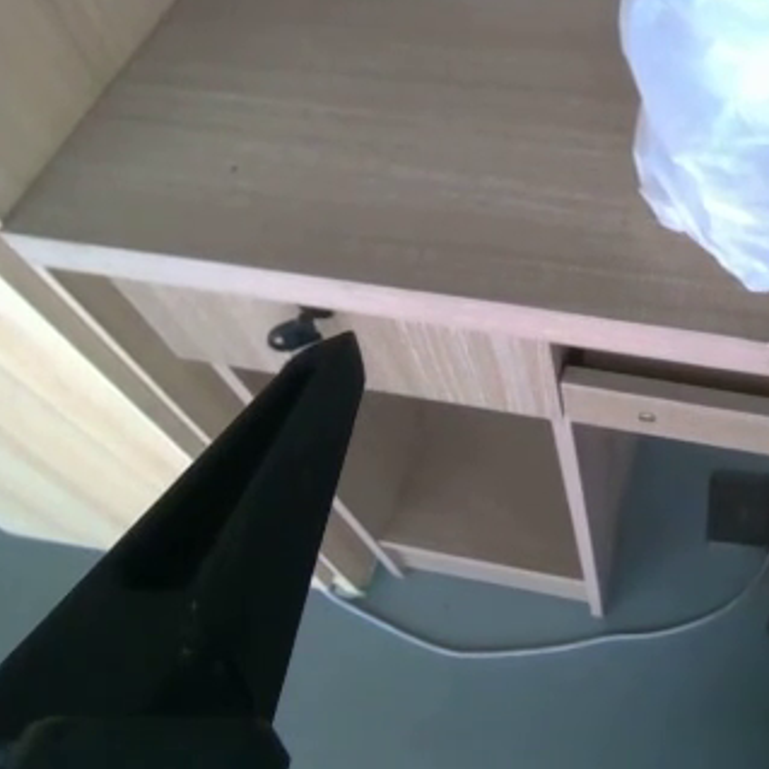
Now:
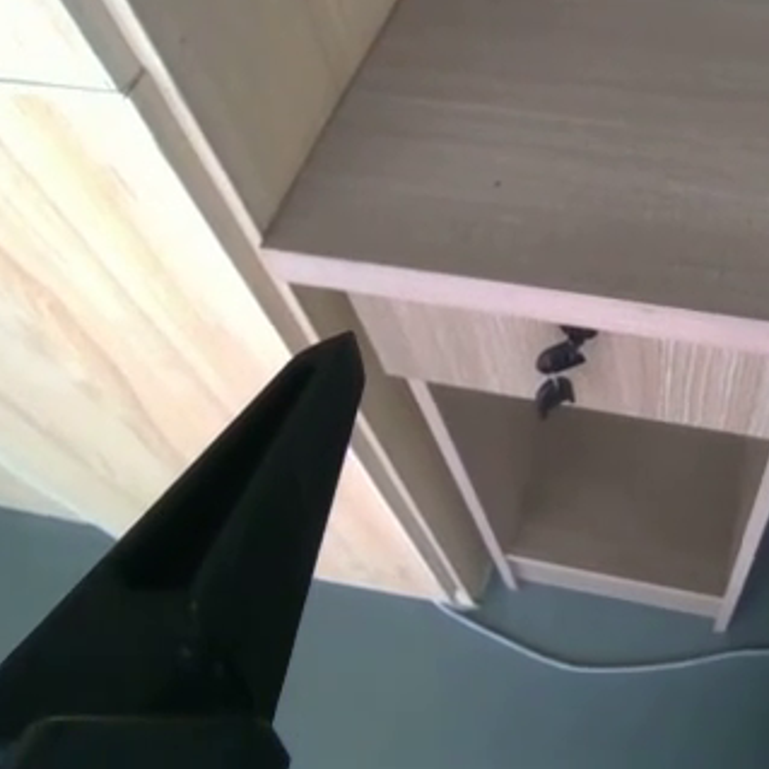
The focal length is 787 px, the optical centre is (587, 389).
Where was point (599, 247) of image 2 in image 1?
[313, 228]
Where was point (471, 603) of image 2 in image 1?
[355, 591]
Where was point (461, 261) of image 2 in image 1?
[182, 243]
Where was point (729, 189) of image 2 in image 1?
[450, 171]
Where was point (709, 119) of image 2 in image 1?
[449, 105]
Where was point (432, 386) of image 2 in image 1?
[234, 370]
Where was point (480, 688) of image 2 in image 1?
[361, 672]
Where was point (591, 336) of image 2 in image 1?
[327, 316]
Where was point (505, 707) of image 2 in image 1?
[384, 691]
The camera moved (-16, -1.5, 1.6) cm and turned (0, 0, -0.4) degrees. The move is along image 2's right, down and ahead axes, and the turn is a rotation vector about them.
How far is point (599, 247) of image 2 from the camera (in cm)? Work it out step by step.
Match in image 1: (313, 228)
Lens distortion: small
Without the rotation = (313, 228) rotated by (0, 0, 0.4) degrees = (314, 226)
Parallax in x = 314 - 599 = -285 px
Pixels from centre = 314 - 587 = -273 px
Depth = (focal length * move right - pixels from centre * move ahead) / parallax = (787 * (-16) - (-273) * 1.6) / (-285) = (-12592 - (-436.8)) / (-285) = -12155.2 / (-285) = 42.6 cm
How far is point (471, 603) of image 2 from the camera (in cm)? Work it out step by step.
Match in image 1: (355, 591)
Lens distortion: small
Without the rotation = (355, 591) rotated by (0, 0, 0.4) degrees = (354, 589)
Parallax in x = 354 - 471 = -117 px
Pixels from centre = 354 - 587 = -233 px
Depth = (focal length * move right - pixels from centre * move ahead) / parallax = (787 * (-16) - (-233) * 1.6) / (-117) = (-12592 - (-372.8)) / (-117) = -12219.2 / (-117) = 104.4 cm
